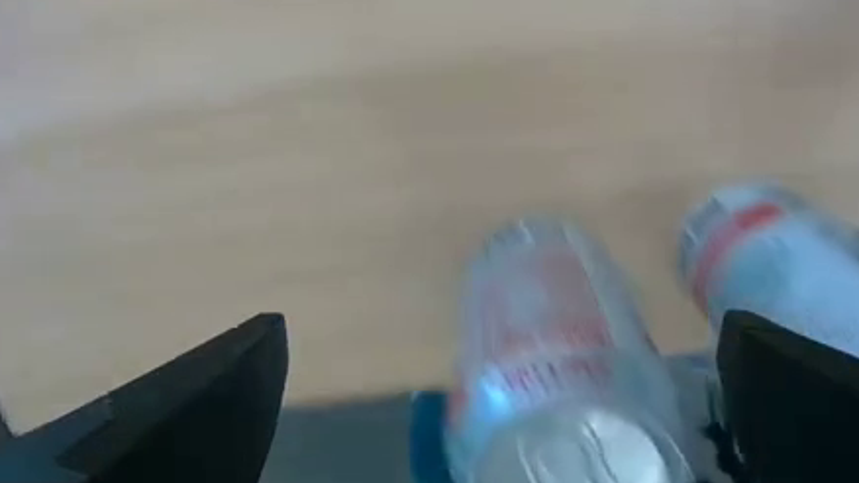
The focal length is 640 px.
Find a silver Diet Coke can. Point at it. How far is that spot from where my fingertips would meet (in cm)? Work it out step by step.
Where the fingertips would meet: pixel (512, 350), depth: about 10.9 cm
Silver Diet Coke can: pixel (571, 476), depth: about 15.9 cm
Ahead = object depth - fingertip depth = 15.9 - 10.9 = 5.0 cm
Right of the fingertips: about 2.0 cm
Down from the fingertips: about 4.0 cm
Total distance = sqrt(ahead^2 + right^2 + down^2) = sqrt(5.0^2 + 2.0^2 + 4.0^2) = 6.7 cm
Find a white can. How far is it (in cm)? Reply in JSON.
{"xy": [777, 262], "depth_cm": 19.3}
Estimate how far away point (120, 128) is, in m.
0.256
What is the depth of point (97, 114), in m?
0.254
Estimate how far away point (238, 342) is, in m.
0.093
